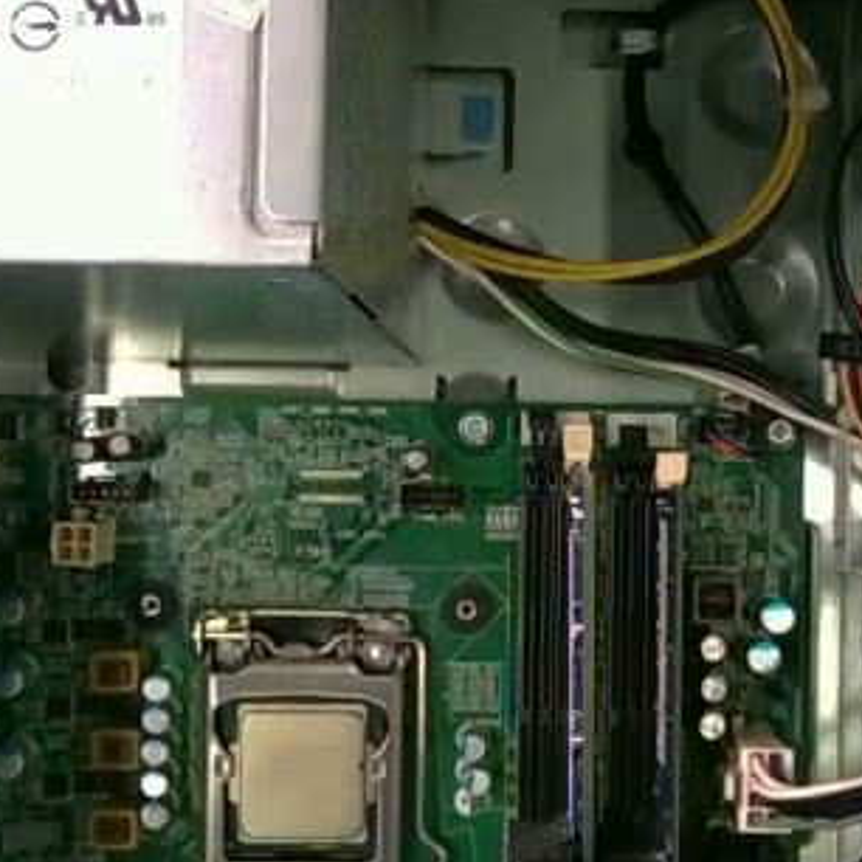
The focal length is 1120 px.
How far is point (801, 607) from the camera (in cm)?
26.6
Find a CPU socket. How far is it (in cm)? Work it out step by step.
Position in the image: (305, 685)
Edge pixels: (212, 756), (407, 756)
Apparent size = 407 - 212 = 195 px
Real size: about 4.5 cm
Depth = focal length * real size / apparent size = 1120 * 4.5 / 195 = 25.8 cm
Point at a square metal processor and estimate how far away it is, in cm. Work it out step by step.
Position in the image: (300, 784)
Edge pixels: (300, 708), (300, 843)
Apparent size = 843 - 708 = 135 px
Real size: about 3.2 cm
Depth = focal length * real size / apparent size = 1120 * 3.2 / 135 = 26.5 cm
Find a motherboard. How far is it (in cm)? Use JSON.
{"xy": [198, 685], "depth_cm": 26.2}
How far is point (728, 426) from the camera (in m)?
0.262
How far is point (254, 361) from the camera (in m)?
0.272
